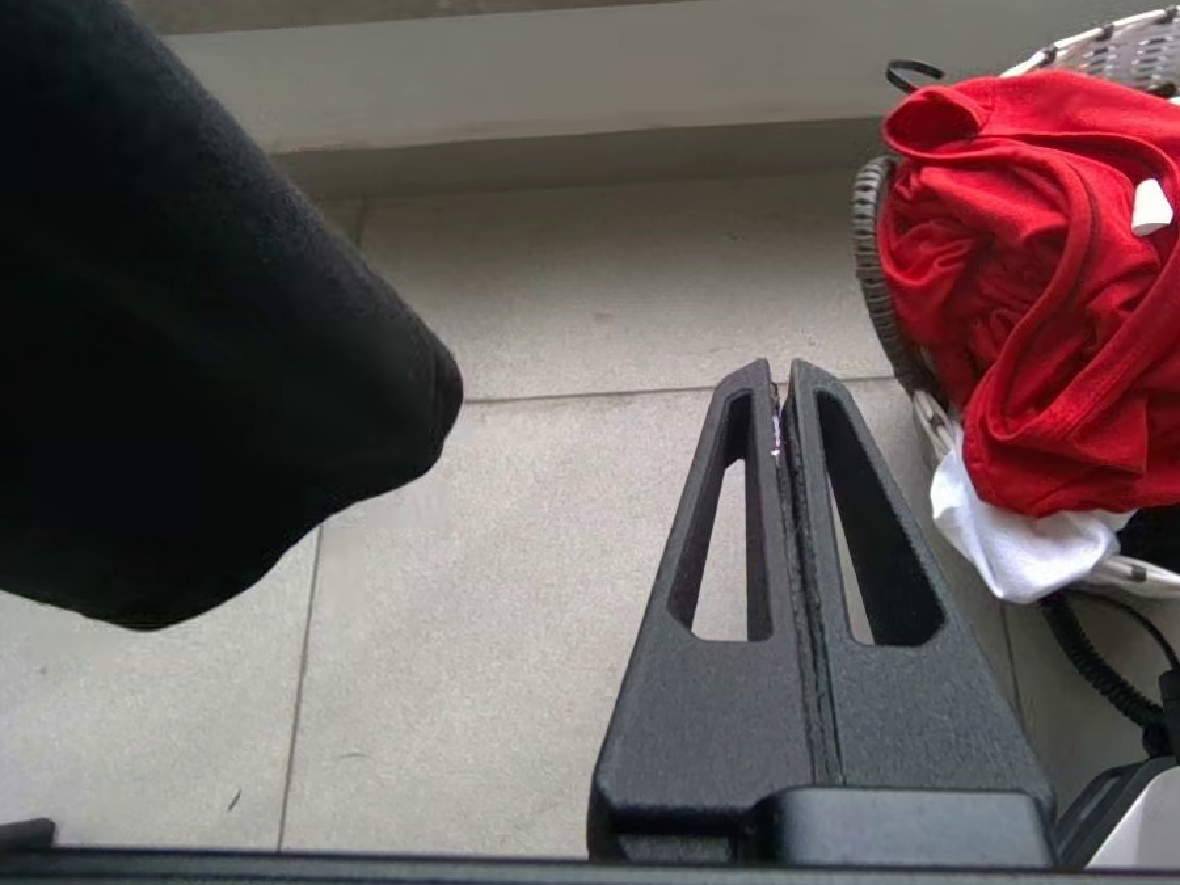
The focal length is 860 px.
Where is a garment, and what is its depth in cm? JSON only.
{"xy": [1069, 295], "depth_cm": 36.9}
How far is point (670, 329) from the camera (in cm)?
84.1
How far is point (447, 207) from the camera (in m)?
0.90
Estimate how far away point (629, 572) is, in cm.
75.4
